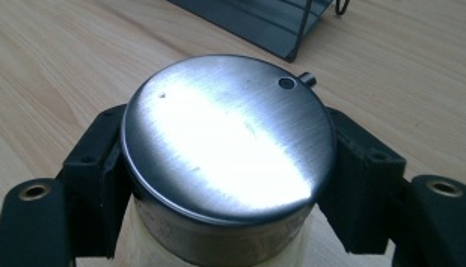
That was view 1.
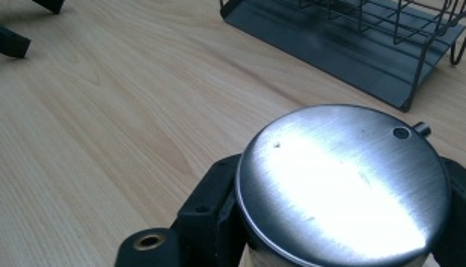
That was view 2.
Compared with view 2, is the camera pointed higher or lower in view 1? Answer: Lower.
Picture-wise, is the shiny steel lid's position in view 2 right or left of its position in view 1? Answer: Right.
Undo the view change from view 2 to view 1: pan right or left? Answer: Left.
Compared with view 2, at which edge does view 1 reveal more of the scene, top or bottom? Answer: Bottom.
